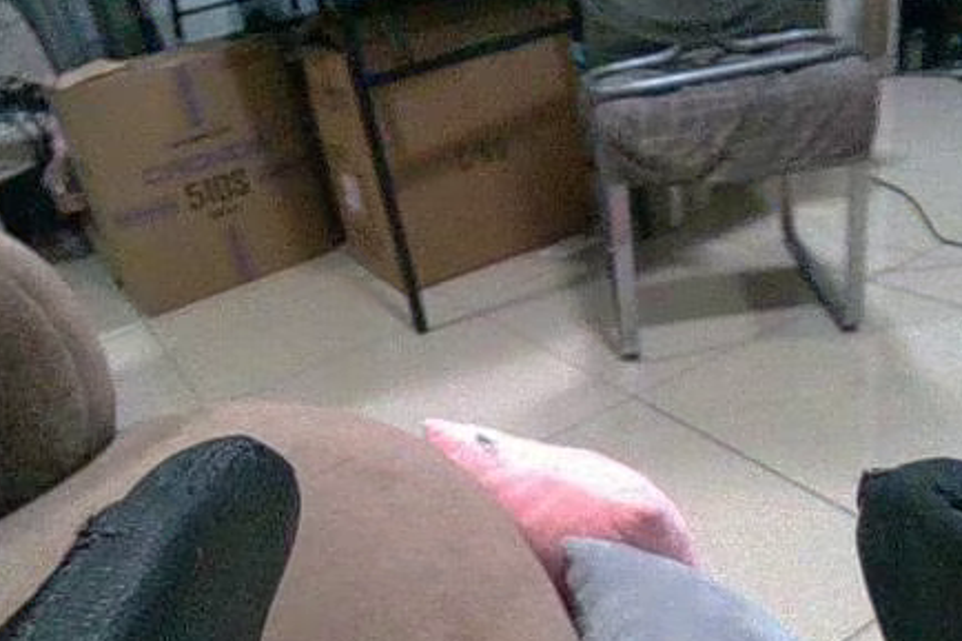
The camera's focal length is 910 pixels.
The grey fabric at [745, 129] is placed, relative to the pink pillow at [564, 491], to the right in this shot.
Toward the grey fabric at [745, 129], the pink pillow at [564, 491] must move in the image in this vertical direction: up.
In terms of distance from the viewer, the grey fabric at [745, 129] is, compared with the pink pillow at [564, 491], farther.
